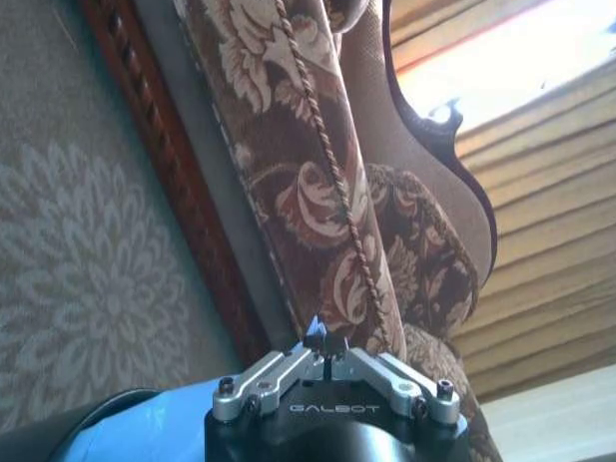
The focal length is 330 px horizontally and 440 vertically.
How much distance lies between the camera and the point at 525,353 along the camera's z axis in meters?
2.696

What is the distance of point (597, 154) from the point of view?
2.141m

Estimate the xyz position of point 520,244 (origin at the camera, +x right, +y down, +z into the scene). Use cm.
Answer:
(158.0, 7.8, 239.5)

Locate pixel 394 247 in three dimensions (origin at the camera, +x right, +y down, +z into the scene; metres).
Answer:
(0.346, 0.051, 1.291)

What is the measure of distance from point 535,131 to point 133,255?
2380 mm

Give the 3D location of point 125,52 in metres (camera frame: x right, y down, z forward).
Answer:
(-0.317, -0.232, 0.562)

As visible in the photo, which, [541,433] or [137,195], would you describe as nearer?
[137,195]

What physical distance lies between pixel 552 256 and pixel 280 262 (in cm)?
260.3

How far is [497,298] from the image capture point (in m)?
2.569

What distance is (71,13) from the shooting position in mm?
621

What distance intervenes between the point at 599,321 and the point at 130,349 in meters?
3.311

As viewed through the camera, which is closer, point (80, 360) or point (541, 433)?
point (80, 360)

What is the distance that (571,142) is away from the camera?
2.112m

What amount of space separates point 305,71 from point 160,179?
12.93 inches

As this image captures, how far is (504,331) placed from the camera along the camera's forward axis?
265.8 cm

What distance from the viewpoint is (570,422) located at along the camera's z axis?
2.216 m

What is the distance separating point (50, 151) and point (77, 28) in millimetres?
232

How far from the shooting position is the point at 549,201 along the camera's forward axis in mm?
2264

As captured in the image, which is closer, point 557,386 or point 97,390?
point 97,390

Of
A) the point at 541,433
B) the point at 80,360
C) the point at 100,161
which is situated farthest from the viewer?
the point at 541,433

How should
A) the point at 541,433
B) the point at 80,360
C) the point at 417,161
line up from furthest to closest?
the point at 541,433 > the point at 417,161 > the point at 80,360

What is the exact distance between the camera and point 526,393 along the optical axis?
2535 mm

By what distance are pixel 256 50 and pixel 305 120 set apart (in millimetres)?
111
